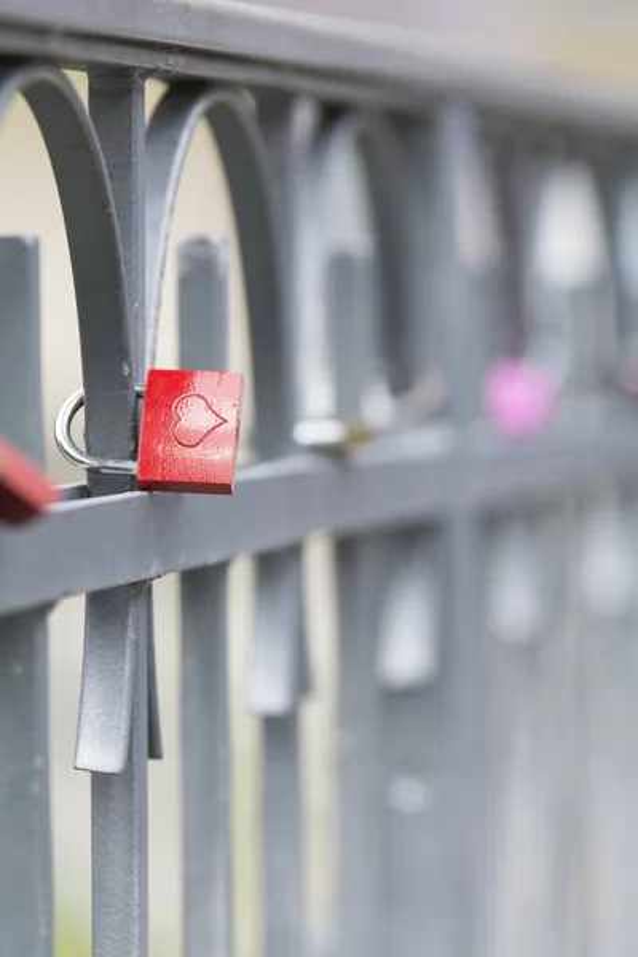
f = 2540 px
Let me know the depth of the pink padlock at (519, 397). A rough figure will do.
The pink padlock at (519, 397) sits about 1.4 m away.
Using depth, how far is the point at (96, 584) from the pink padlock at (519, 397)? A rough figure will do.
Straight line: 0.6 m.
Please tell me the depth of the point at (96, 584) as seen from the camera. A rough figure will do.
It's roughly 0.9 m from the lens.
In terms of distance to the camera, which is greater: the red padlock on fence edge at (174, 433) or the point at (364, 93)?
That would be the point at (364, 93).
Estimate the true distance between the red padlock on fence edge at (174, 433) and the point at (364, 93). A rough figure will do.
Close to 0.3 m.
